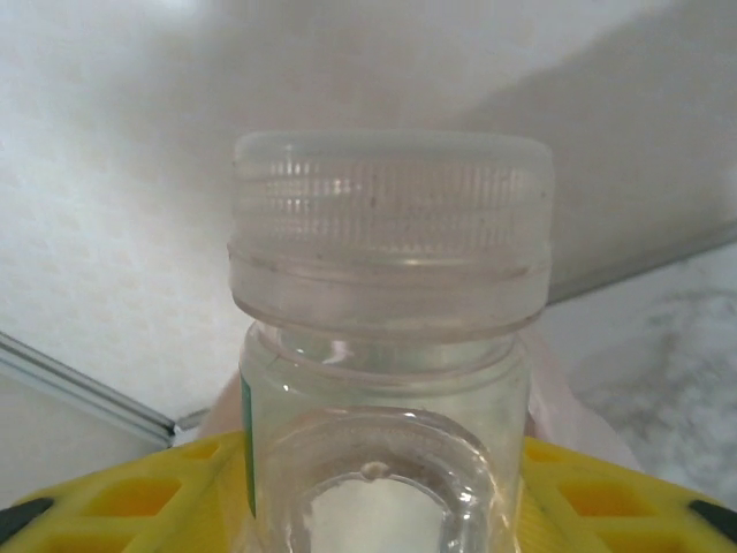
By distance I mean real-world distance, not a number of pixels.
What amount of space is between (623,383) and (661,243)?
0.20 metres

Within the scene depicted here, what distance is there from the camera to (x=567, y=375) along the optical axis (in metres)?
0.53

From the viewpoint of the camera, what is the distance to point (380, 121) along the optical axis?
43.9 centimetres

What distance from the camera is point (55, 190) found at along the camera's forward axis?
488mm

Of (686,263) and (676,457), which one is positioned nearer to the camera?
(676,457)

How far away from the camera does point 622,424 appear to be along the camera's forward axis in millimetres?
465

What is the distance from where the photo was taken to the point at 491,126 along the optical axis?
447mm

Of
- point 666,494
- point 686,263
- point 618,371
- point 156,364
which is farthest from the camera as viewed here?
point 156,364

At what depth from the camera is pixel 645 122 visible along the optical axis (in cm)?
44.9

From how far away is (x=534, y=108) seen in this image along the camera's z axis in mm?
435

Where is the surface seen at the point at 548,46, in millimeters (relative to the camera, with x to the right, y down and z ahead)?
(158, -204, 393)

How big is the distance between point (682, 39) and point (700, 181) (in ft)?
0.58

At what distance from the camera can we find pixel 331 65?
398 mm

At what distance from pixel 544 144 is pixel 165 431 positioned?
0.84 metres

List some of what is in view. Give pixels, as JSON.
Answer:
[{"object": "clear plastic bottle", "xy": [386, 380]}]

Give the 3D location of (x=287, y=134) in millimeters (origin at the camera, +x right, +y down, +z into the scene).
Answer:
(-80, -144, 446)

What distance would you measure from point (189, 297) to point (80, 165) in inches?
8.70

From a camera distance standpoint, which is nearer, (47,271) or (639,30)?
(639,30)
